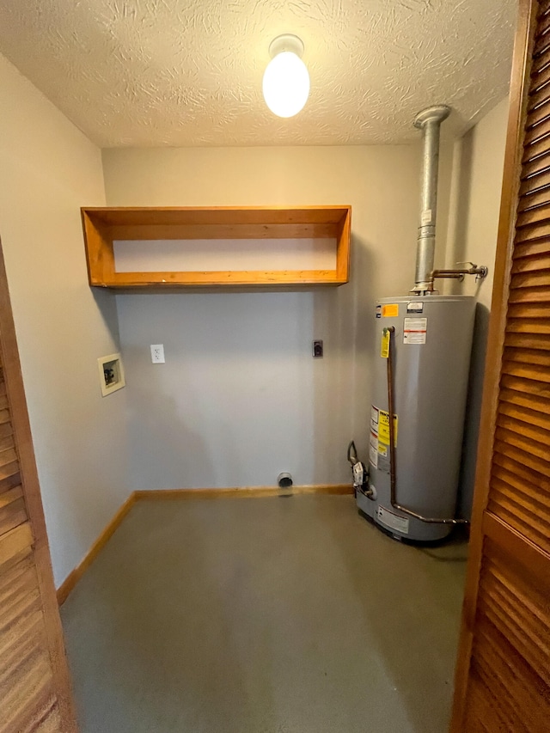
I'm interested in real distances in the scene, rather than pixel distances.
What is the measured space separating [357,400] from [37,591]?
187cm

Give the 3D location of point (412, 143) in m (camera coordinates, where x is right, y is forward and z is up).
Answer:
(0.86, 1.85, 1.39)

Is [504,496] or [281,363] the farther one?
[281,363]

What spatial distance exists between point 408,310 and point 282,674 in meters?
1.67

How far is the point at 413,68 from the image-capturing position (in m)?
1.25

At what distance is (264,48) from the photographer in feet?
3.75

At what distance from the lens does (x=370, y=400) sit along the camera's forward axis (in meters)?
2.12

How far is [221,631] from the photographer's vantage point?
4.24 feet

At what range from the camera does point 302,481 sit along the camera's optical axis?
88.7 inches

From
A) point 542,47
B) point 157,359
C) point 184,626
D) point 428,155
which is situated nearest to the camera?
point 542,47

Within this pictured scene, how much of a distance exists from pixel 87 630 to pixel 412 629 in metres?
1.43

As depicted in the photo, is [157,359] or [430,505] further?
[157,359]

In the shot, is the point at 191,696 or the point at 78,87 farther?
the point at 78,87

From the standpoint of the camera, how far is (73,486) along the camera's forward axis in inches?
60.4

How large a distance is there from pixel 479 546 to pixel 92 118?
241 cm

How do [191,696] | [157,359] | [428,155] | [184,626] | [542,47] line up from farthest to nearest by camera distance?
[157,359] → [428,155] → [184,626] → [191,696] → [542,47]

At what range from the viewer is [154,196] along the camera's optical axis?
6.17 ft

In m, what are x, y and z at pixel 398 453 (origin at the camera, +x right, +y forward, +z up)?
(0.70, 1.68, -0.49)

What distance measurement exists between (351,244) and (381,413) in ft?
3.63

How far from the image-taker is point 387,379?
1682 millimetres

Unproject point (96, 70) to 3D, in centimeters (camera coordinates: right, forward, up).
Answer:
(-75, 124, 124)

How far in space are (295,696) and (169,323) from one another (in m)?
1.96

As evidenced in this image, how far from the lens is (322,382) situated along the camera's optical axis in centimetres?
212
